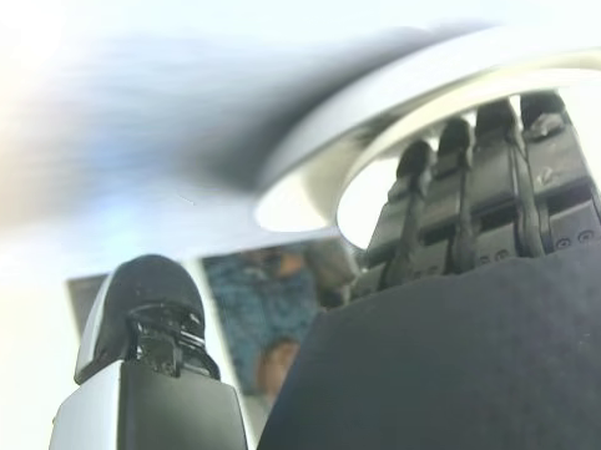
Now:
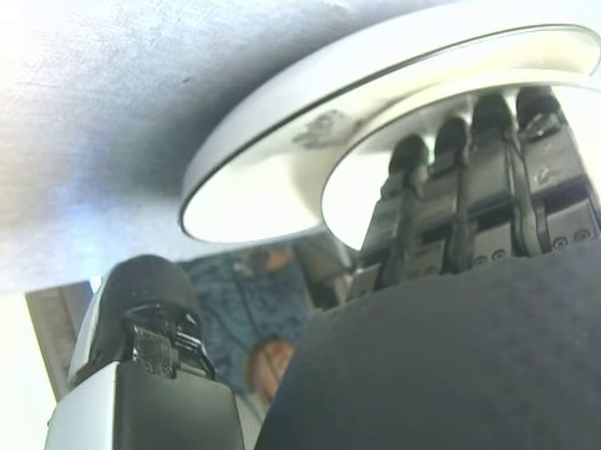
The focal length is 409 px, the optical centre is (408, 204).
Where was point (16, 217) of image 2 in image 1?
[107, 199]
